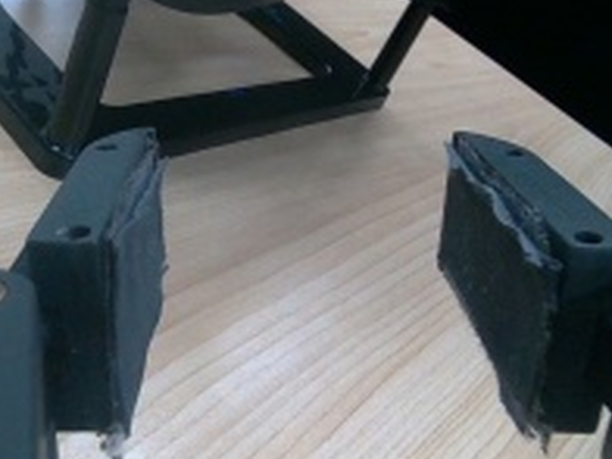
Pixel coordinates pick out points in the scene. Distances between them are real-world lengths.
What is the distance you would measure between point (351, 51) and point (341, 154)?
6.29 inches

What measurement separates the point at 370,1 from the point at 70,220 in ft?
1.99

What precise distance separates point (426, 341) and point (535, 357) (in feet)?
0.72

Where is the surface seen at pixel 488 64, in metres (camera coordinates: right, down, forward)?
(0.174, -0.160, 0.657)

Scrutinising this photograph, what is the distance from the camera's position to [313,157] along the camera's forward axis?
37.7 centimetres

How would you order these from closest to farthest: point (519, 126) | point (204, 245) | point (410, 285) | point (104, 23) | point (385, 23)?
point (104, 23) < point (204, 245) < point (410, 285) < point (519, 126) < point (385, 23)

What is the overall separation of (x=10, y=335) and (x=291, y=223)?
25.8cm

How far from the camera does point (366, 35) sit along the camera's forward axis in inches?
22.29

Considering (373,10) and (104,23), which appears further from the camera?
(373,10)

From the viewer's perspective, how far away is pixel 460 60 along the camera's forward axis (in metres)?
0.63

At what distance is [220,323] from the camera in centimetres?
25.5

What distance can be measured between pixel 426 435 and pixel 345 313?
0.193ft

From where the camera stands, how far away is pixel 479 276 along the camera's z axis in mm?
103

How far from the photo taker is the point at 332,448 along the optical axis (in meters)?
0.24

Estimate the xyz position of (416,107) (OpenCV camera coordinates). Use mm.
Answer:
(80, -90, 498)

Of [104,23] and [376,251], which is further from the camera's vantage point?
[376,251]

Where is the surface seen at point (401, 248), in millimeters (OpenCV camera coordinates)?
(48, 9, 349)

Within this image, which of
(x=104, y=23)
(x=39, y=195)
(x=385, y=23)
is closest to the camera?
(x=104, y=23)

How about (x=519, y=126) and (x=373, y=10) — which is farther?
(x=373, y=10)

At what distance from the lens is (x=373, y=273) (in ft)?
1.06

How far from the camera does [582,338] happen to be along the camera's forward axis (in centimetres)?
8.4

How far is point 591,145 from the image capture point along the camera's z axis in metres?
0.61

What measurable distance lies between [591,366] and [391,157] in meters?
0.34
